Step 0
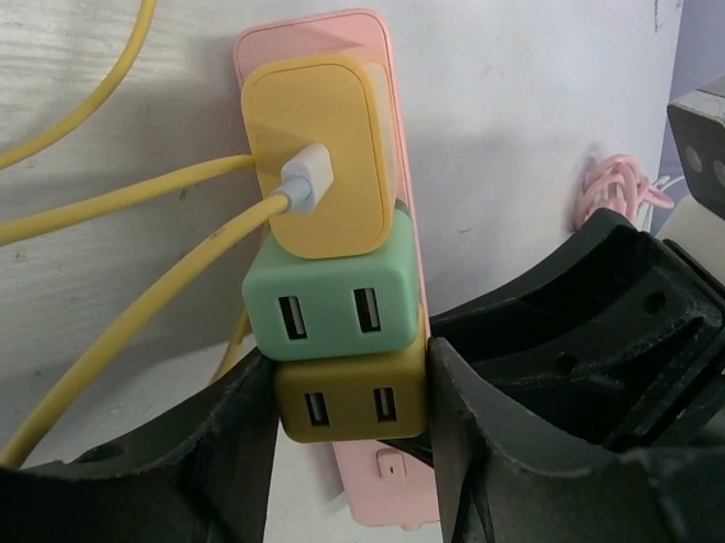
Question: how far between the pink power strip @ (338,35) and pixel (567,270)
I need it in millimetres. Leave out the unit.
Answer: 120

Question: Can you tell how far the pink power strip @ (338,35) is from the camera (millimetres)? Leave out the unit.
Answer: 140

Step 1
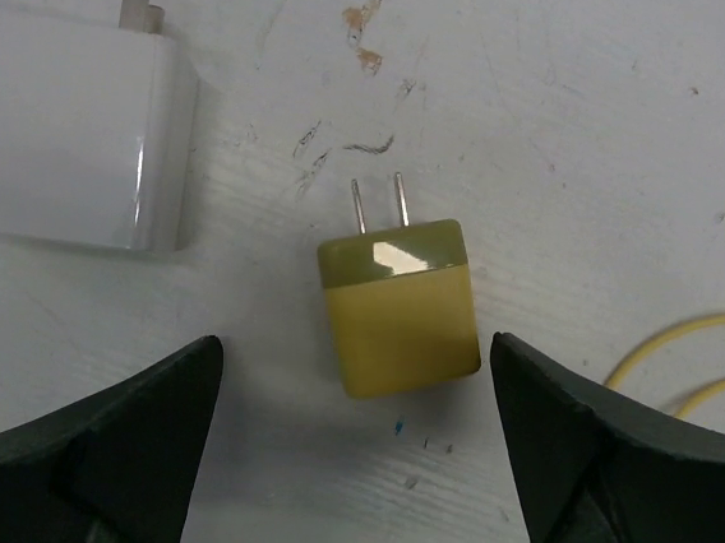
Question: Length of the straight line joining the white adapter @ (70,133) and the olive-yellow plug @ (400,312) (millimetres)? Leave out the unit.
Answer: 95

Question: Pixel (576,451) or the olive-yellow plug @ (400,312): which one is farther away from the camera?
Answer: olive-yellow plug @ (400,312)

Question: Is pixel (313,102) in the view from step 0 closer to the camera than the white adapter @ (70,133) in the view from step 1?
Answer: yes

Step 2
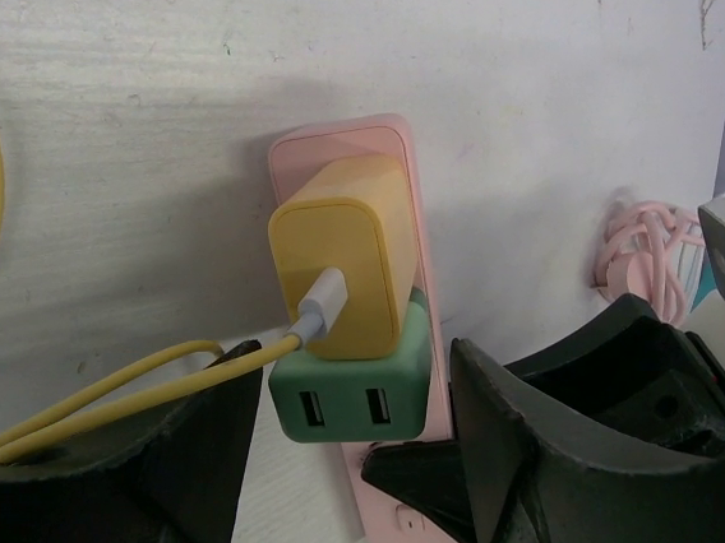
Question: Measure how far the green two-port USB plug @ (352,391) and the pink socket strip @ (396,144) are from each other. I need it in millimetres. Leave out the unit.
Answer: 70

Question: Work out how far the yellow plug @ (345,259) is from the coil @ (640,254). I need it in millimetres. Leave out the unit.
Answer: 282

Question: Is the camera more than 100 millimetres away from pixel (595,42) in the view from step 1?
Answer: yes

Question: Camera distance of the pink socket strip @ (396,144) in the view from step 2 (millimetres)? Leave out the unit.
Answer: 143

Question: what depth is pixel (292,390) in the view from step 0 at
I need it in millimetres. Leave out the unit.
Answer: 129

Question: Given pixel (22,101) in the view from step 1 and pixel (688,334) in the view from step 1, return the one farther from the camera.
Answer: pixel (688,334) in the view from step 1

